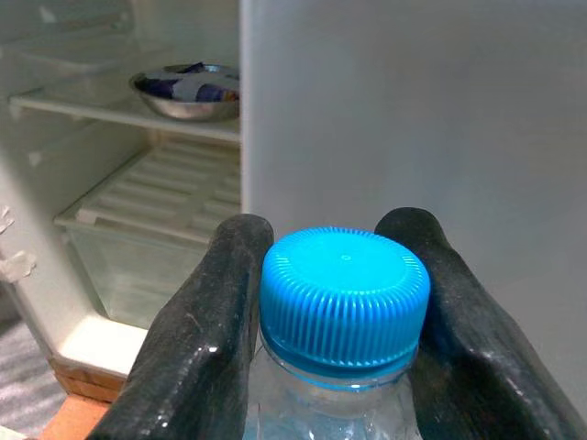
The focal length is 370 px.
Input: Quick one: depth of the spot at pixel (x=69, y=382)? Report lengths in centimeters. Roughly is fine. Answer in JSON.
Output: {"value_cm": 72}
Input: Depth reading at the spot at pixel (x=14, y=293)? Report lengths in centimeters. Roughly is fine. Answer in JSON.
Output: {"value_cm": 52}
Input: Checking: how far is the blue cap at (x=345, y=292) from my camera right now? Report lengths in centimeters. Roughly is fine. Answer in JSON.
Output: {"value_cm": 6}
Input: What's the distance to the spot at pixel (x=147, y=265) from the camera position? Report lengths in centimeters. Roughly is fine. Answer in JSON.
Output: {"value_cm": 55}
Input: Who is nearer to the camera, the spot at pixel (x=118, y=214) or the spot at pixel (x=361, y=416)? Answer in JSON.
Output: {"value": "spot at pixel (x=361, y=416)"}
Input: I'd like the distance from the camera to the spot at pixel (x=63, y=277). Report lengths in centimeters. Roughly is fine. Answer in JSON.
Output: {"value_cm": 58}
Input: Could you estimate how far the spot at pixel (x=322, y=109) is from the camera? Report lengths in centimeters. Roughly is fine. Answer in JSON.
Output: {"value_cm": 13}
